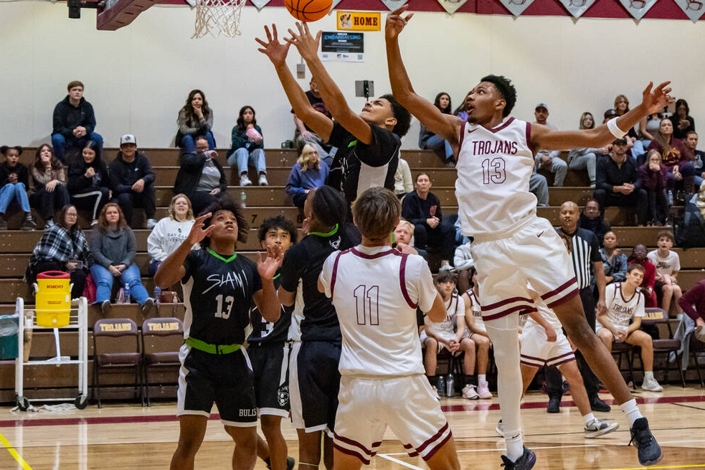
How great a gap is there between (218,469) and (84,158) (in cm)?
747

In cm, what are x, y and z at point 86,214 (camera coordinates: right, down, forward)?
(-363, -27, 1305)

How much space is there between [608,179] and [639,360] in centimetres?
321

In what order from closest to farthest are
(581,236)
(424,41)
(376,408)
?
1. (376,408)
2. (581,236)
3. (424,41)

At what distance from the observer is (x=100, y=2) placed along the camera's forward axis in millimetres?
7820

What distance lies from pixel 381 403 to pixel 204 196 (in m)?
8.93

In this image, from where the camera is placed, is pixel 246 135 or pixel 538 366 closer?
pixel 538 366

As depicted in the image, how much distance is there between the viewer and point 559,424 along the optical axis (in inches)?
357

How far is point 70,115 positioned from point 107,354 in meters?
4.67

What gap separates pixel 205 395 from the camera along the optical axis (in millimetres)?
5094

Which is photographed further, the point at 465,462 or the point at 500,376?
the point at 465,462

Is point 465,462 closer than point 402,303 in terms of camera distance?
No

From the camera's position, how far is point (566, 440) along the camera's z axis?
8.05 metres

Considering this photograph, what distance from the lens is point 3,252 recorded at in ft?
40.4

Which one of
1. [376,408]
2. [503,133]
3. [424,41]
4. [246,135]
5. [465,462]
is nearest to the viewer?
[376,408]

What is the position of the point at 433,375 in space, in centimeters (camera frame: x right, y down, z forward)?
(94, 163, 1117)

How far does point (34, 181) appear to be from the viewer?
12951 millimetres

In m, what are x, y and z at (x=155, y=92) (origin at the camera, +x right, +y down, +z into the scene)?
(-3.29, -2.39, 16.00)

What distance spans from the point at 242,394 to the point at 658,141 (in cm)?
1198

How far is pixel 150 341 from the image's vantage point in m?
11.1

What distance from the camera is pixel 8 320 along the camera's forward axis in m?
10.3

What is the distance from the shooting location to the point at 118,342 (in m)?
11.1

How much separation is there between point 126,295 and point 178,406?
685 centimetres
